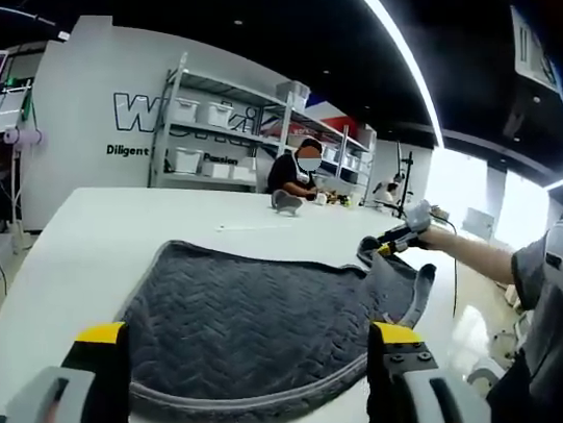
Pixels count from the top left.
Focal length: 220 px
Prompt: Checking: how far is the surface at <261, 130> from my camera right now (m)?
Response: ~3.203 metres.

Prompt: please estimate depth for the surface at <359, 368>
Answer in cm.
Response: ~17.7 centimetres.

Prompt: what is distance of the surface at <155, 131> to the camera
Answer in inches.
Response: ~85.1 inches.

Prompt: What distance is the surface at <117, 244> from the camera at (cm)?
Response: ~34.1 centimetres.

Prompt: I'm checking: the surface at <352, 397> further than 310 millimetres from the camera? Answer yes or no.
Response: No.

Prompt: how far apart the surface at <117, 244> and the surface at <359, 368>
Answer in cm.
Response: ~45.4 centimetres.

